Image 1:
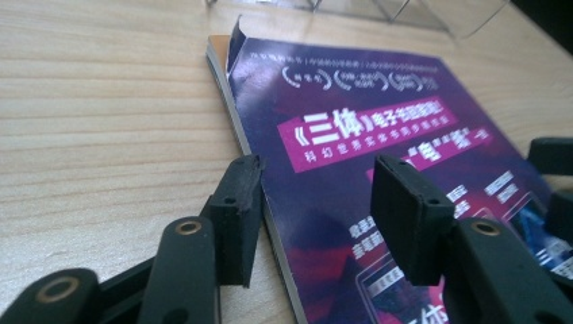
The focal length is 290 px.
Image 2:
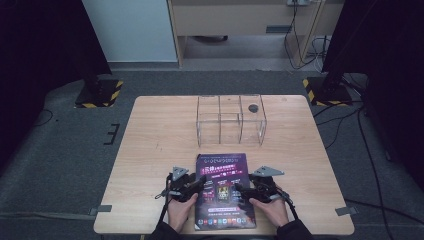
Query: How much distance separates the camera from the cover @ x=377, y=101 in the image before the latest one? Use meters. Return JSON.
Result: {"estimate_m": 0.168}
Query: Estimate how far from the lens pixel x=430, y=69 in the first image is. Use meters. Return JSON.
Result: {"estimate_m": 0.215}
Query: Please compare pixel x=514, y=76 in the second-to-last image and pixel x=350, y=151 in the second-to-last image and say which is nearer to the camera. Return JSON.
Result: {"estimate": "pixel x=350, y=151 in the second-to-last image"}
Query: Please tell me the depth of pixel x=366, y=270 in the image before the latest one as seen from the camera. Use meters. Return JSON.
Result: {"estimate_m": 0.107}
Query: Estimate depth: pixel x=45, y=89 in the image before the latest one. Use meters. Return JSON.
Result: {"estimate_m": 0.113}
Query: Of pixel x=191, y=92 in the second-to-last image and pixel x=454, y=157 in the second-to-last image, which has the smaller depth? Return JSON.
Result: {"estimate": "pixel x=191, y=92 in the second-to-last image"}
